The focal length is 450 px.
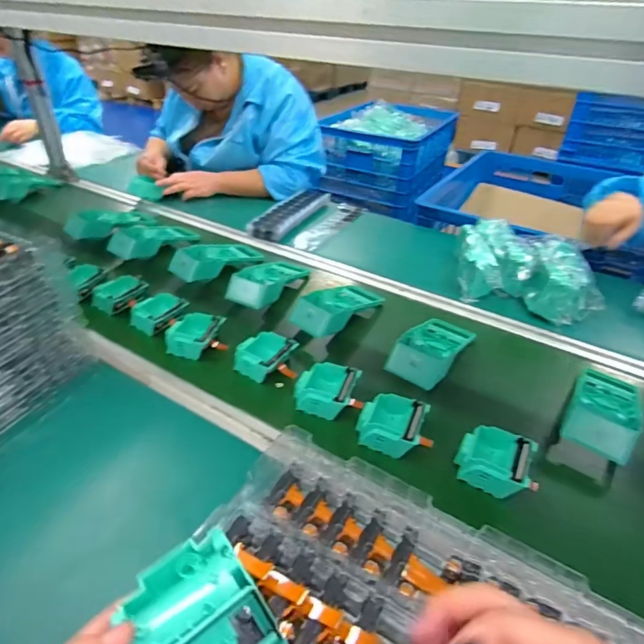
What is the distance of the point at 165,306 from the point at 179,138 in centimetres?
79.2

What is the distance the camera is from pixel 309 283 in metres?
0.966

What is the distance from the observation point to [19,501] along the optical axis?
0.575 m

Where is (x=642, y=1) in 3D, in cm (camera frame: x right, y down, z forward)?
(15.9, -15.9, 22.0)

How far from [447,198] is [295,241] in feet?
2.004

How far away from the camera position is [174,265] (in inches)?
35.23

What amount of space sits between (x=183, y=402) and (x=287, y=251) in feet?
1.711

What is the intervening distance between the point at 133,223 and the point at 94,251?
0.120 m

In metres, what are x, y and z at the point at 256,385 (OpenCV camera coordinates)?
(-0.100, 0.097, 0.680)

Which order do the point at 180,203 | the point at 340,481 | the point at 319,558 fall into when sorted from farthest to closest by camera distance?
the point at 180,203
the point at 340,481
the point at 319,558

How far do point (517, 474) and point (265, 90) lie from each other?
1.173 metres

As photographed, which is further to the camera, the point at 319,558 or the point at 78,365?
the point at 78,365

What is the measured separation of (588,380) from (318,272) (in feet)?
1.823

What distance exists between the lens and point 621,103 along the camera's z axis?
1599mm

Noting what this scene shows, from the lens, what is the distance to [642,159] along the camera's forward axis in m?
1.613

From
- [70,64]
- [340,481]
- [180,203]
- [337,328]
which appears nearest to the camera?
[340,481]

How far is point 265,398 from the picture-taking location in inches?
26.17

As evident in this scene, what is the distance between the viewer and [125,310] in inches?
32.04

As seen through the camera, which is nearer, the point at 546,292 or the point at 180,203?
the point at 546,292

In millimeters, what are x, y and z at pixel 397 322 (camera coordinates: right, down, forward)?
(140, 1, 822)

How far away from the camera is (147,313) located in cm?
75.5

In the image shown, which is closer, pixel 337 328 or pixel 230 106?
pixel 337 328

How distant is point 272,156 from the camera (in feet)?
4.189
